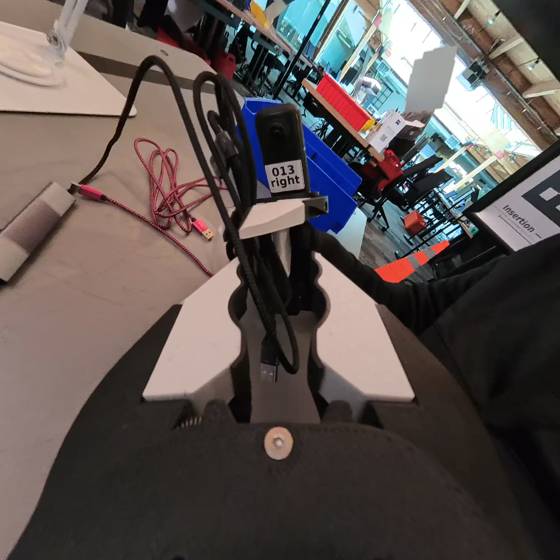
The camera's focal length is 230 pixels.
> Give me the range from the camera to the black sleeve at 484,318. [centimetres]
About 27.5 centimetres.
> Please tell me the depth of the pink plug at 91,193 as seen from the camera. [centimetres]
Estimated at 24.1 centimetres.
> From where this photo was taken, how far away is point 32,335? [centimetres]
Roughly 16.3 centimetres from the viewpoint.
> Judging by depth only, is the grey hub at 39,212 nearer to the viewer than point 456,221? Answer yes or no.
Yes
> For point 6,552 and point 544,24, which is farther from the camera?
That would be point 544,24.
